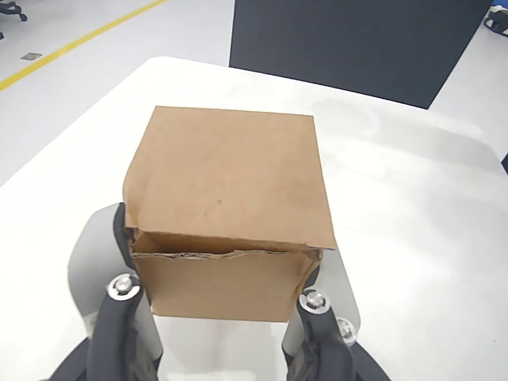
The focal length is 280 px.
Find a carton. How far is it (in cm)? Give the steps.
Location: (230, 183)
Edges: (125, 209), (331, 219)
Apparent size = sqrt((331 - 125)**2 + (219 - 209)**2) = 206 px
Physical size ~ 7.5 cm
Depth = focal length * physical size / apparent size = 280 * 7.5 / 206 = 10.2 cm
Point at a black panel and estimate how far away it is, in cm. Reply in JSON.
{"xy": [350, 7], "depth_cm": 79.1}
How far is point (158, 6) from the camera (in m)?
2.976
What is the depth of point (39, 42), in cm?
215.9
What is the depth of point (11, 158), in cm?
128.5
